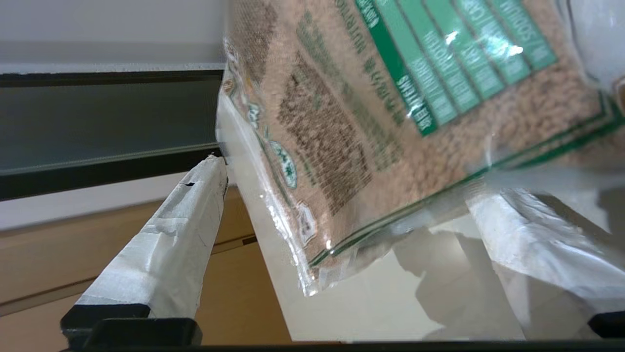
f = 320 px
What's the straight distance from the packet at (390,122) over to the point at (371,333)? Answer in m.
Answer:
0.186m.
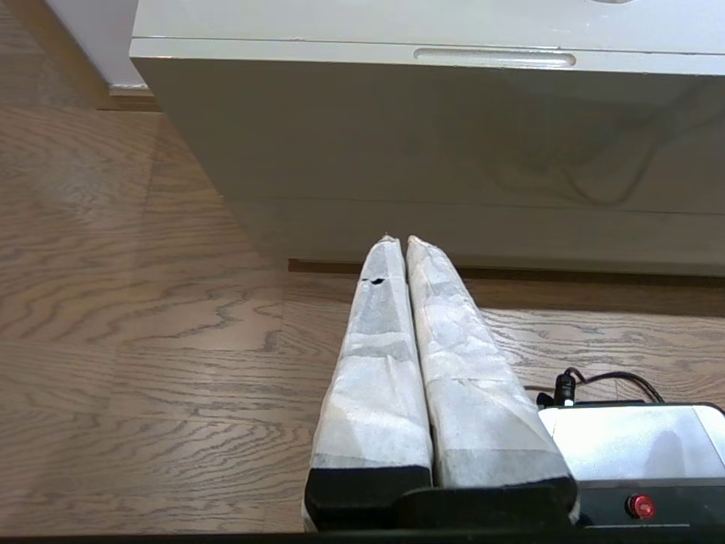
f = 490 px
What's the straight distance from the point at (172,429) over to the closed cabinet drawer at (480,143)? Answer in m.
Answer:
0.730m.
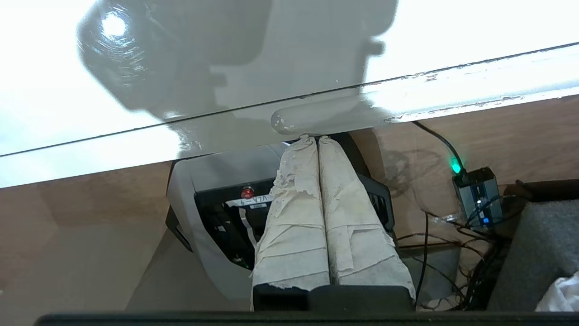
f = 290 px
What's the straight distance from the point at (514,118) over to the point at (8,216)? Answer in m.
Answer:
1.988m.
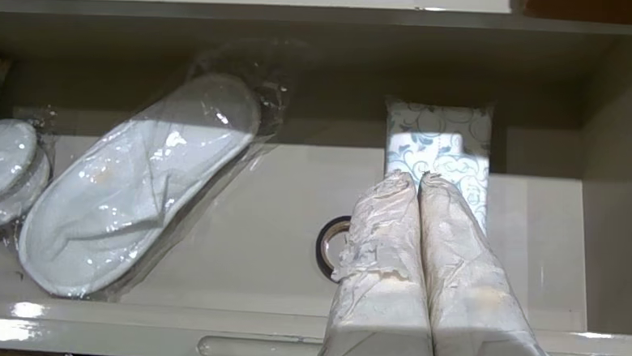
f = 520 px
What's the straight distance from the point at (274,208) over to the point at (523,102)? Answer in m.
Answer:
0.280m.
